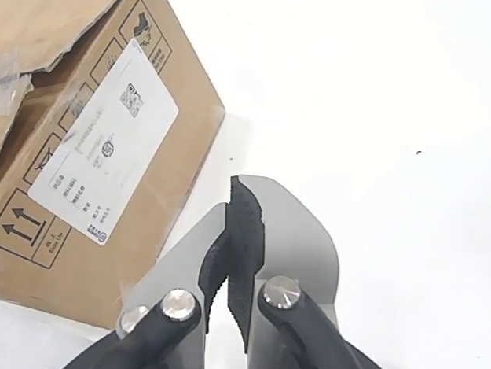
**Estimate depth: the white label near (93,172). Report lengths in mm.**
254 millimetres

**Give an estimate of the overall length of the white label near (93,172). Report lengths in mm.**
126 millimetres

